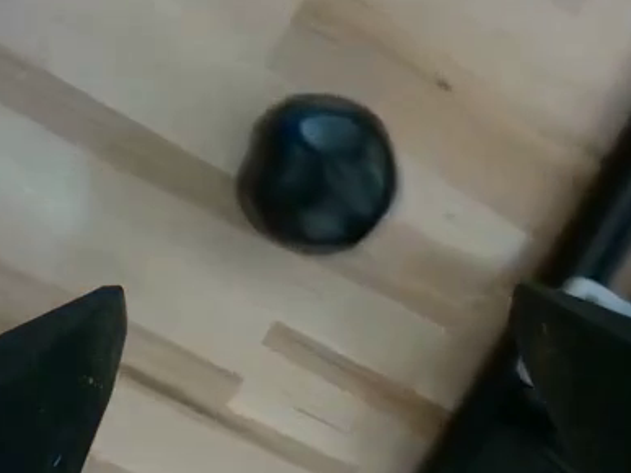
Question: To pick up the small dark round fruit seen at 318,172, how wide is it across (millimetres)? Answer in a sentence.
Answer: Width-wise, the small dark round fruit seen at 318,172 comes in at 53mm.

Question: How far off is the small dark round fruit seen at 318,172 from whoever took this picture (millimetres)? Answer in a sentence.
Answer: From the viewpoint of this photo, the small dark round fruit seen at 318,172 is 174mm away.

